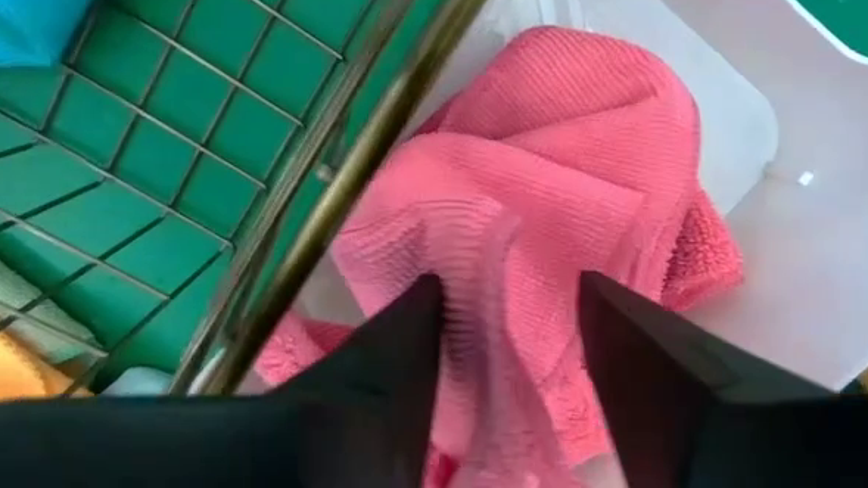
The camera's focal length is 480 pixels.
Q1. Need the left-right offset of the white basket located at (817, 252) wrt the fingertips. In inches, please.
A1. right 4.0 in

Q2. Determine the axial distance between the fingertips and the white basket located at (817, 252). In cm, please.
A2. around 4.0 cm

